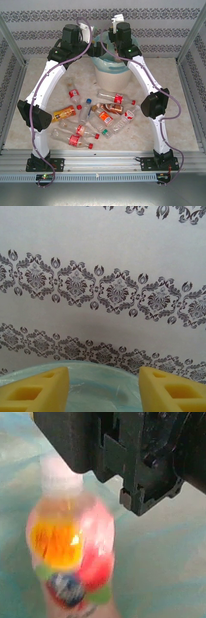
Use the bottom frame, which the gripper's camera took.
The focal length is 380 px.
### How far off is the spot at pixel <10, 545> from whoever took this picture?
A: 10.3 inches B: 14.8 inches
B: 14.8 inches

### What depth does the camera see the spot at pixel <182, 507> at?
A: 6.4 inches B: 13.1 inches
B: 13.1 inches

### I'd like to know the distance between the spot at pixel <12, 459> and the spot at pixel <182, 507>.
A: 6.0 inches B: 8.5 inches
A: 6.0 inches

